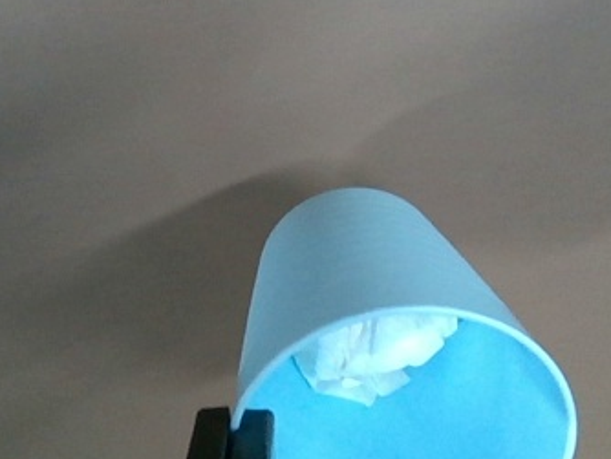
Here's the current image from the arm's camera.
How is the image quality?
The image is rather dim and a little soft, with broad shadows on the surface.

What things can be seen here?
cup, crumpled wad, black gripper tips, plain surface

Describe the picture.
A light blue cup with a crumpled whitish wad inside is seen against a plain brownish-grey surface, with black gripper tips at the bottom edge.

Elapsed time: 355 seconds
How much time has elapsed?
355 seconds have elapsed.

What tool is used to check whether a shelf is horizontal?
a spirit level

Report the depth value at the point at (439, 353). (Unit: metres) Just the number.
0.219

